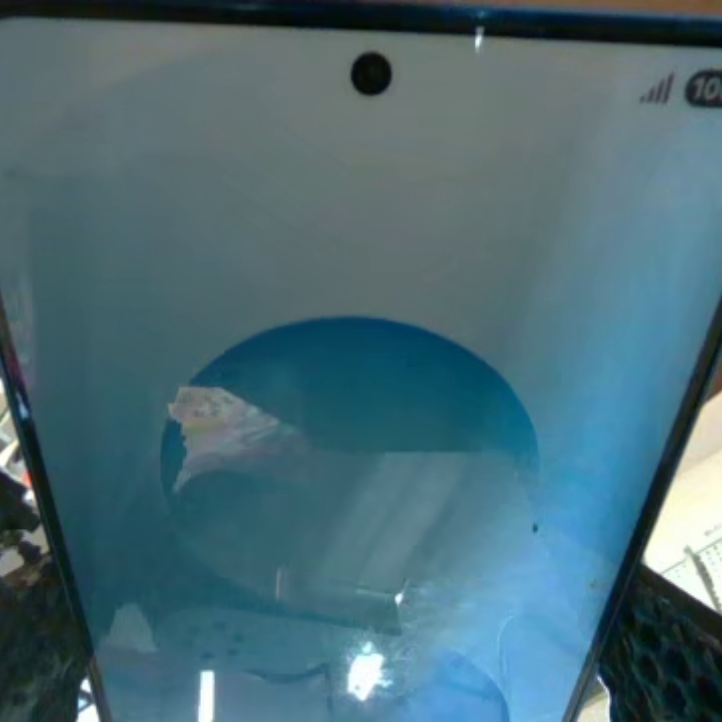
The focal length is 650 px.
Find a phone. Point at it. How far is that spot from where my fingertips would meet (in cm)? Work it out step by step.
Where the fingertips would meet: at (347, 592), depth: about 9.5 cm
Phone: at (364, 229), depth: about 6.7 cm
Forward = object depth - fingertip depth = 6.7 - 9.5 = -2.8 cm
Right of the fingertips: about 0.2 cm
Down from the fingertips: about -4.7 cm
Distance = sqrt(forward^2 + right^2 + down^2) = sqrt((-2.8)^2 + 0.2^2 + (-4.7)^2) = 5.5 cm
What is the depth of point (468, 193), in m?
0.065
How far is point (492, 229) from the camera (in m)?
0.067
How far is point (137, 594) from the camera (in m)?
0.092
